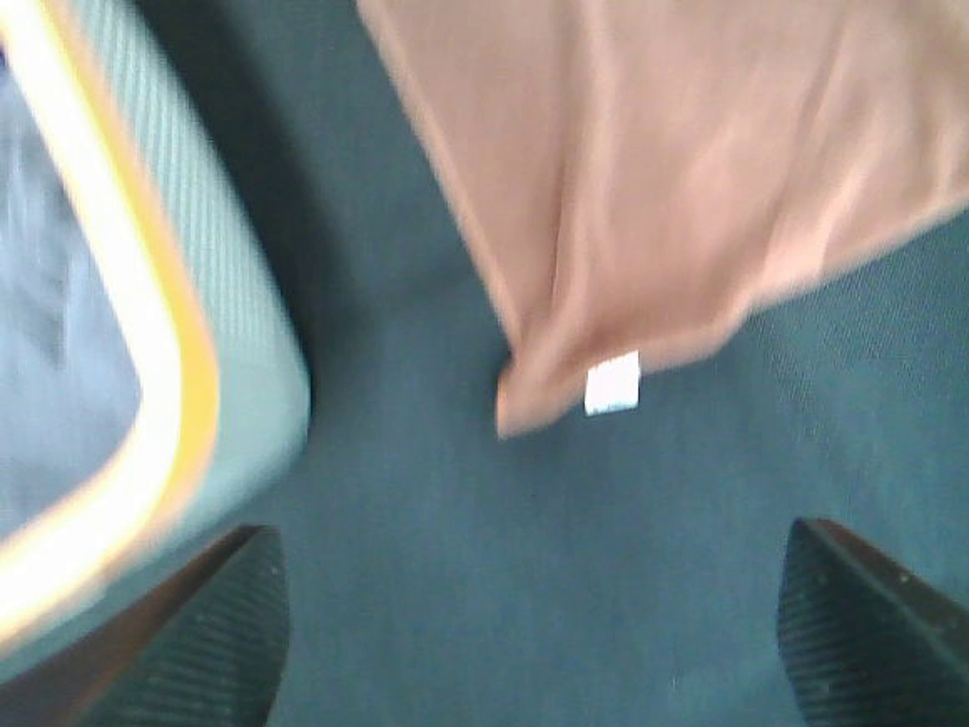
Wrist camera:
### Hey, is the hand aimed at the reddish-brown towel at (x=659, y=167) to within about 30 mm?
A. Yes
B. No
B

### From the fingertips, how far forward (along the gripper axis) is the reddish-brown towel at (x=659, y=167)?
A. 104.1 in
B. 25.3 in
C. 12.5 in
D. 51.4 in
C

